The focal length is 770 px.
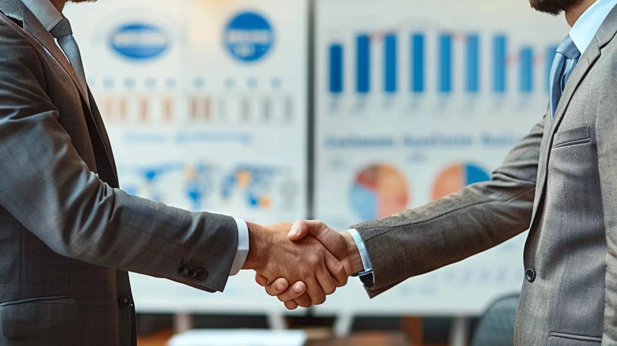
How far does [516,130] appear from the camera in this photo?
5.05 m

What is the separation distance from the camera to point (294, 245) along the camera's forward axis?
6.94 feet

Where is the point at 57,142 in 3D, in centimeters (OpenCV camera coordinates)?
(-47, -6, 143)

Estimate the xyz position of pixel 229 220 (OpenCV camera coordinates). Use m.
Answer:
(-0.17, 0.10, 1.66)

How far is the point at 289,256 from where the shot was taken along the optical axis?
2083 mm

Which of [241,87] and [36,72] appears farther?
[241,87]

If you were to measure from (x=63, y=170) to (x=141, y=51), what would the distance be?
3852mm

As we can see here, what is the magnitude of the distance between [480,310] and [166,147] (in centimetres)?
232

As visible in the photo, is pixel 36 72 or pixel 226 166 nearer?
pixel 36 72

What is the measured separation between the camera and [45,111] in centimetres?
145

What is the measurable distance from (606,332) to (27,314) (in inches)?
41.9

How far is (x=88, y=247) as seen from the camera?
1.44 m

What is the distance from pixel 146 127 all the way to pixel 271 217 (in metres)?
1.03

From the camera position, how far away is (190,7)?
16.9ft

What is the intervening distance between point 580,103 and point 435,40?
3.63m

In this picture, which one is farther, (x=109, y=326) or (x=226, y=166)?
(x=226, y=166)

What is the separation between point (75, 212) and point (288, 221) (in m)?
3.71

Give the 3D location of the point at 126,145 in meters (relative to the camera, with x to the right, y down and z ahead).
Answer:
(-1.22, -0.19, 5.10)

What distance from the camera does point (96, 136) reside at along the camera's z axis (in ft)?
5.35

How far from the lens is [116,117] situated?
5103 millimetres

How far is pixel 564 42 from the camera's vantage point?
69.9 inches
